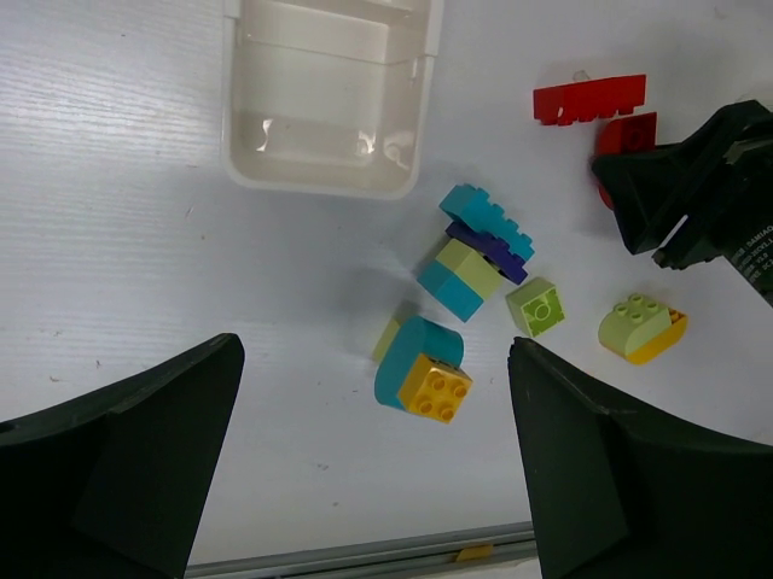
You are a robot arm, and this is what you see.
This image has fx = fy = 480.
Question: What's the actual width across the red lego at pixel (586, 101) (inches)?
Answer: 0.9 inches or so.

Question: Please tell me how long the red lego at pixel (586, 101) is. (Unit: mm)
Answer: 71 millimetres end to end.

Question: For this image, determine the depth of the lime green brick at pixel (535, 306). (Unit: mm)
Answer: Approximately 350 millimetres.

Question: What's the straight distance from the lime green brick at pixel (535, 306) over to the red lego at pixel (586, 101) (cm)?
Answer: About 14.2 centimetres apart.

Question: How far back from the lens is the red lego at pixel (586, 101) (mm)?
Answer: I'd say 296 millimetres.

